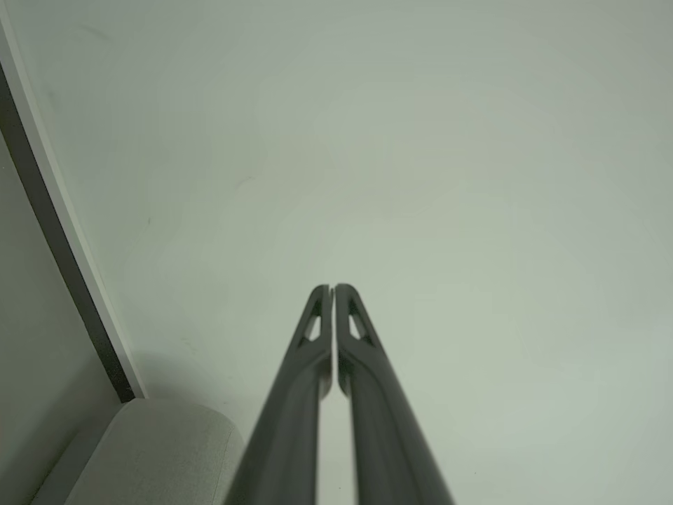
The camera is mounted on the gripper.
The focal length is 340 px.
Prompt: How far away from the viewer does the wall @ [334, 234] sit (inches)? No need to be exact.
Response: 24 in

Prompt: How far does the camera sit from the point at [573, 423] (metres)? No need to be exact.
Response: 0.86 m

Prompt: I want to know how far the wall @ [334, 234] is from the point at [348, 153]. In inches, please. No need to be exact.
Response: 6 in

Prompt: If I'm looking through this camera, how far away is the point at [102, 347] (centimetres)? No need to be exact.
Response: 72 cm

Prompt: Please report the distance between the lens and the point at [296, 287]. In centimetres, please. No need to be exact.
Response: 66 cm

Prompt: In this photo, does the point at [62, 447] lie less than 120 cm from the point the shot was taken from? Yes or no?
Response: yes

